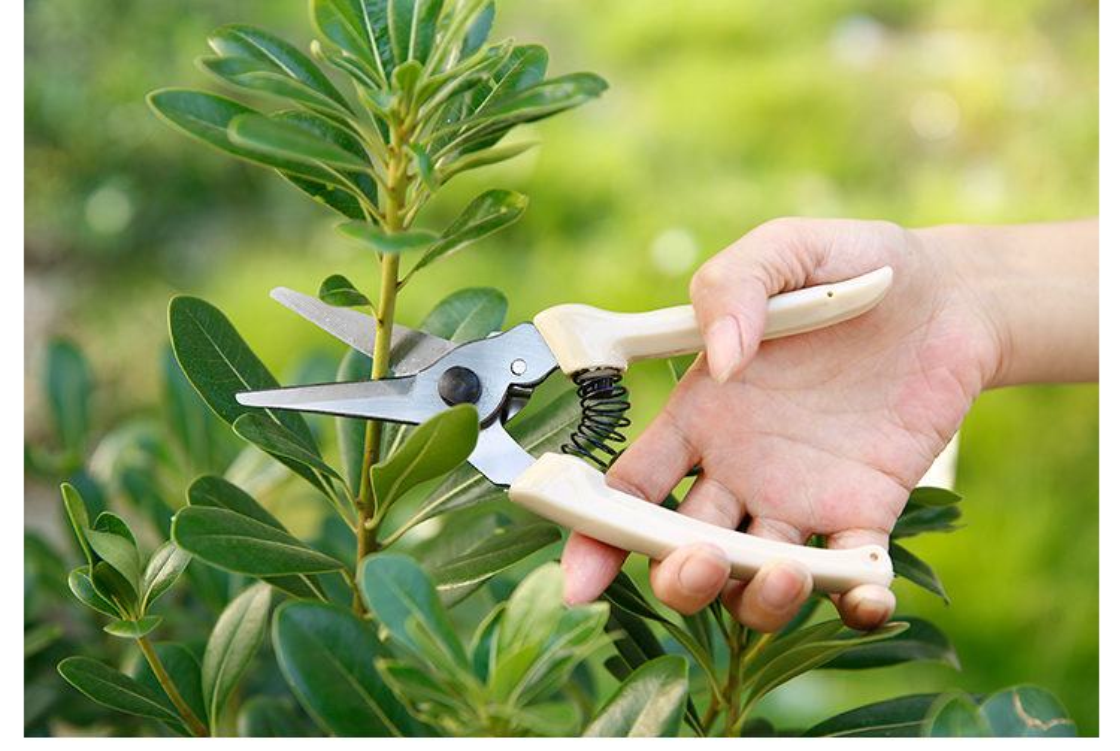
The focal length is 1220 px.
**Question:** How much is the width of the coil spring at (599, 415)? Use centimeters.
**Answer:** Around 1.4 cm.

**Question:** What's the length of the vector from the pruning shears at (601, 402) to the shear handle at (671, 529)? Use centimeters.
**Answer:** Around 4.5 cm.

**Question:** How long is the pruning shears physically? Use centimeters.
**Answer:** Around 19.3 cm.

